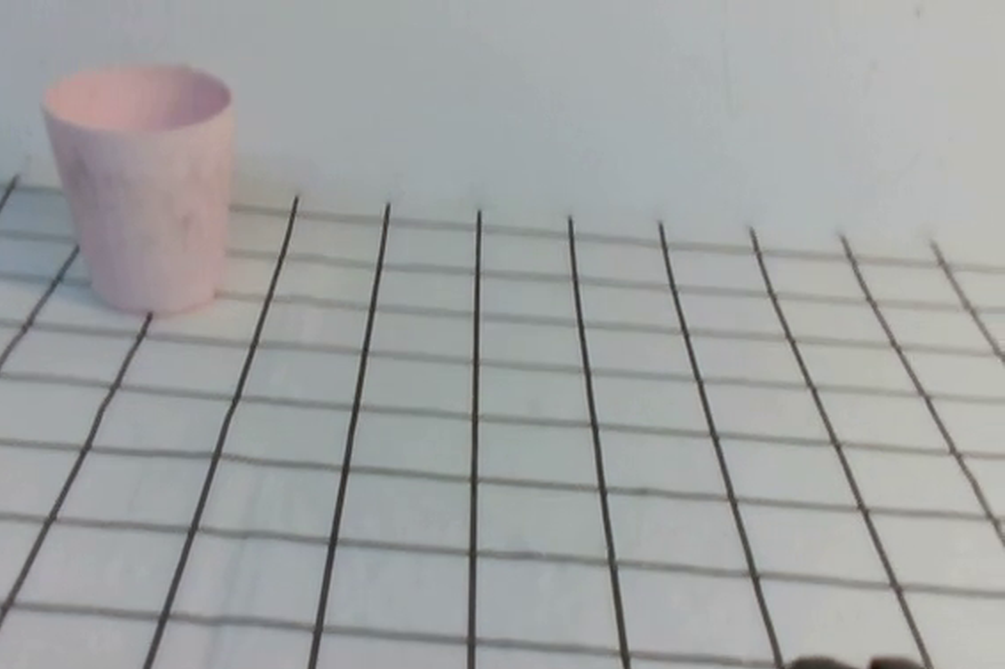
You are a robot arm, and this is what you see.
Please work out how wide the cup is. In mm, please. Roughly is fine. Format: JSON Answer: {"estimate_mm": 64}
